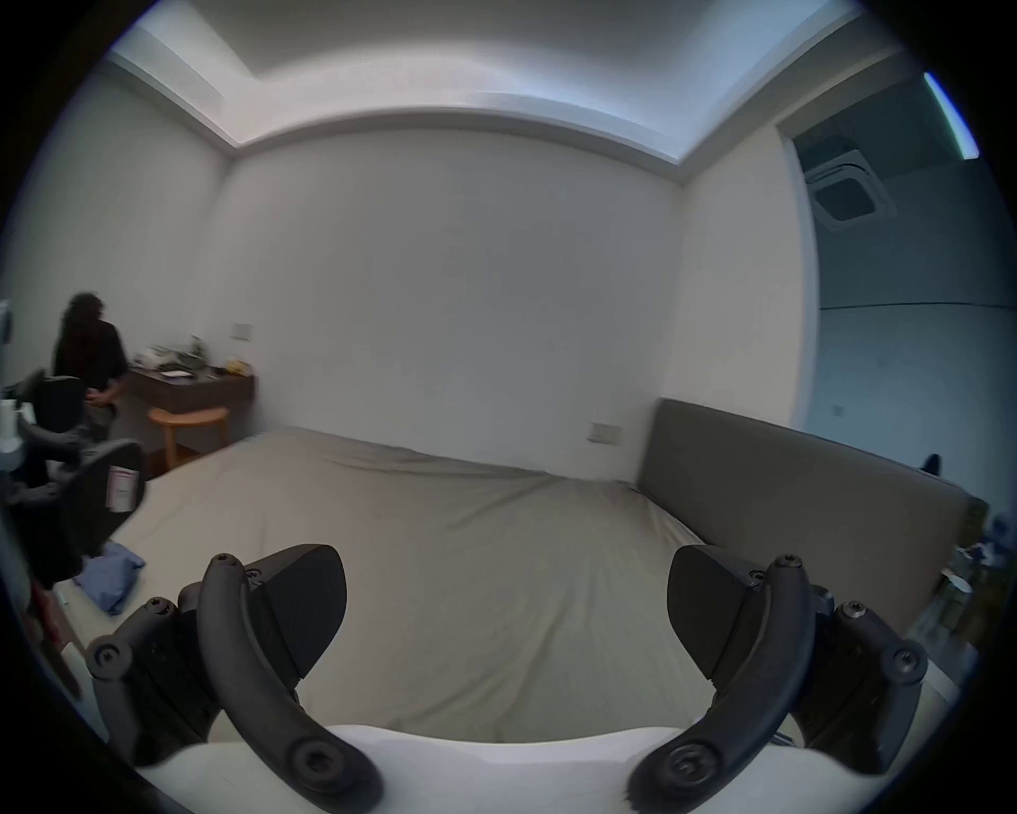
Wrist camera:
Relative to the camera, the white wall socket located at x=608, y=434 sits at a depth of 1524 mm.
